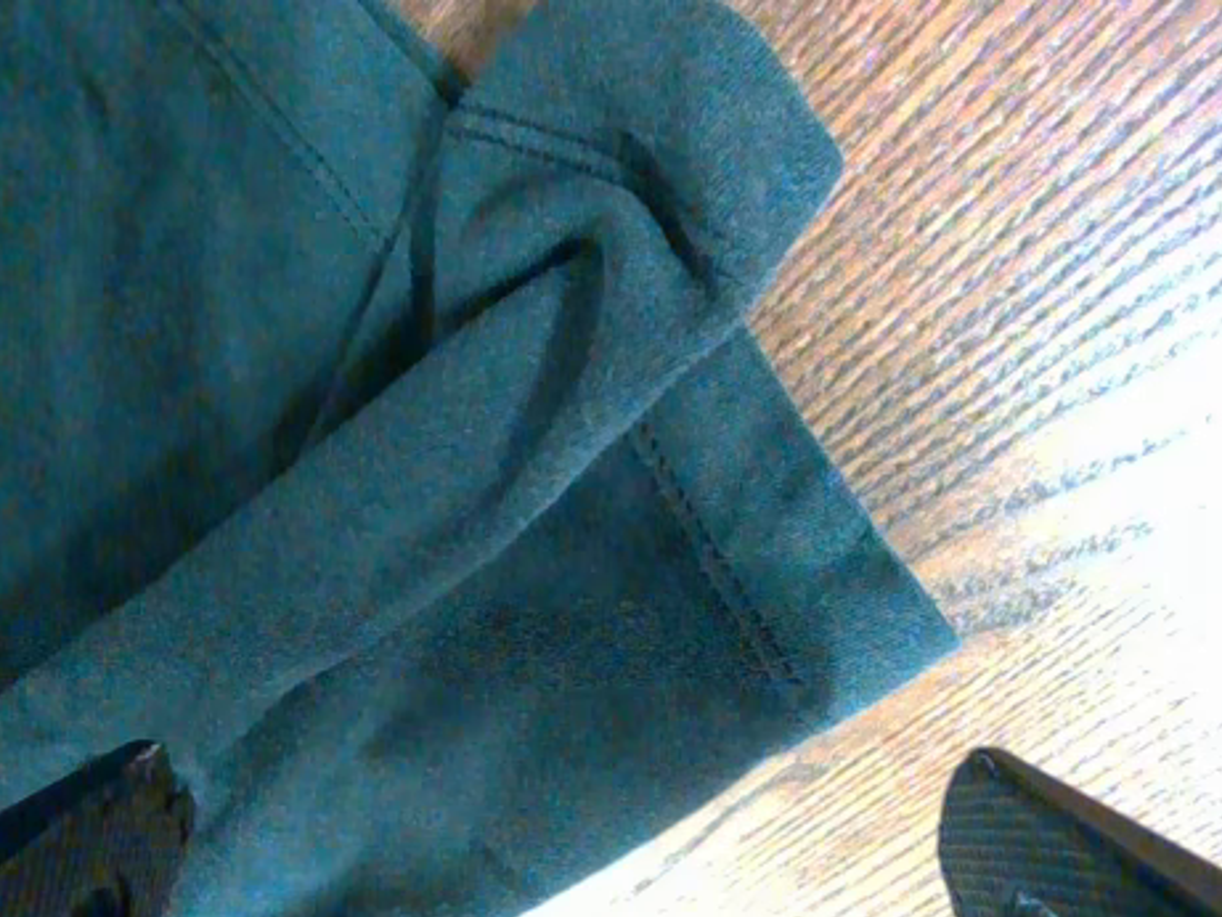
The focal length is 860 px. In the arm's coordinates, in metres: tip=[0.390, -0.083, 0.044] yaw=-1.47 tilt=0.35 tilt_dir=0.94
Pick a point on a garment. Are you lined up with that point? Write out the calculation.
Garment: at (112, 454)
Going straight down, the gripper lands at: (637, 636)
Offset right in the picture ~ -0.102 m
Offset up in the picture ~ 0.024 m
Picture right, in the arm's axes = (cos(yaw), sin(yaw)) = (cos(-1.47), sin(-1.47)) = (0.101, -0.995)
Picture up, in the arm's axes = (-sin(yaw), cos(yaw)) = (0.995, 0.101)
Move = offset right * picture right + offset up * picture up = -0.102 * (0.101, -0.995) + 0.024 * (0.995, 0.101) = (0.014, 0.104) m
Target = tip + move = (0.390, -0.083) + (0.014, 0.104) = (0.404, 0.021) m
Distance to move = sqrt(0.014**2 + 0.104**2) = 0.105 m
Lined up (within 0.02 m)? 0.105 >= 0.02, so no
